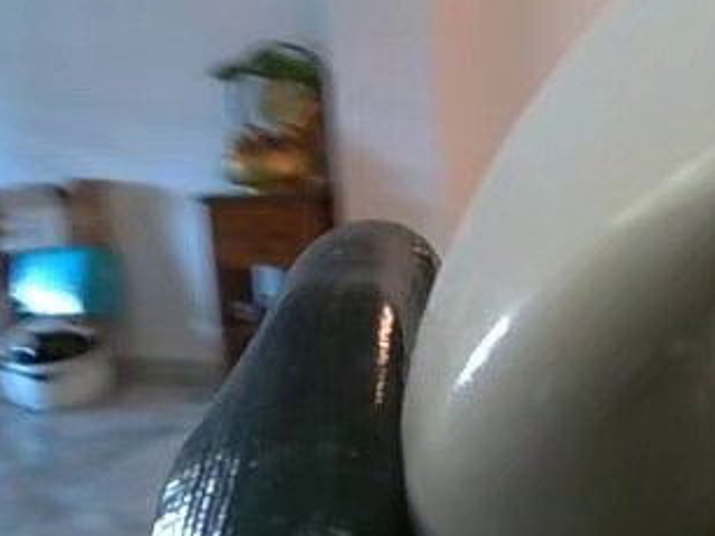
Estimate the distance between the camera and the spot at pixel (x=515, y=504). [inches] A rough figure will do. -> I'd estimate 2 in.
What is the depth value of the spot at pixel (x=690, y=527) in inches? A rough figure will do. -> 2 in.
